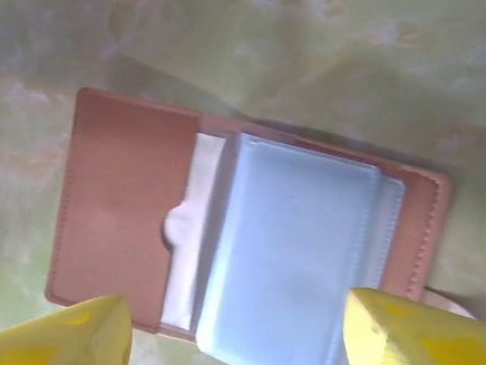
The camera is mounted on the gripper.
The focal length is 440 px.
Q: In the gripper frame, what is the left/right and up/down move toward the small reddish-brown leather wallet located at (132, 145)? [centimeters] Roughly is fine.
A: left 5, down 2
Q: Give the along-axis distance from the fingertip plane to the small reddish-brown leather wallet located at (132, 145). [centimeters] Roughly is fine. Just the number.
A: 13
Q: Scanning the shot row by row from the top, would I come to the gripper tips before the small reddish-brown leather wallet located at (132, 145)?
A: no
